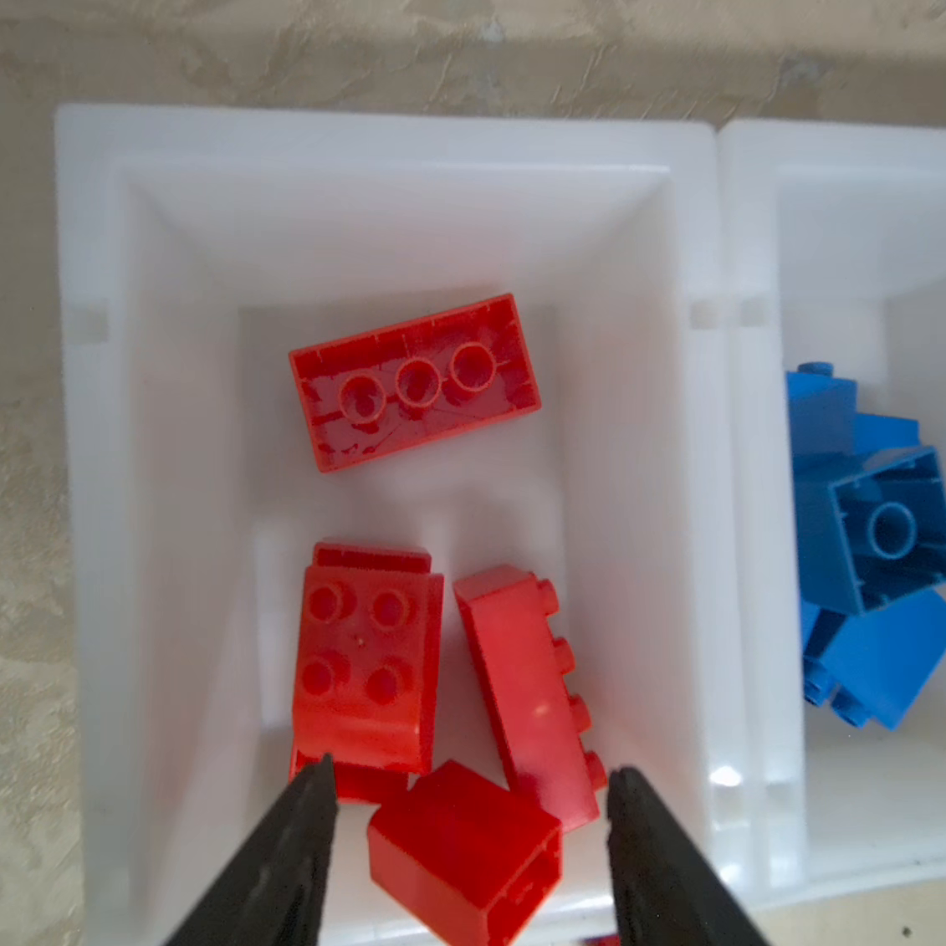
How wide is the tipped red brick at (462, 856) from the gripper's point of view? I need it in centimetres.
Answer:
About 4.4 centimetres.
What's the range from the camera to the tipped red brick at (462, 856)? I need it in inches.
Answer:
About 5.1 inches.
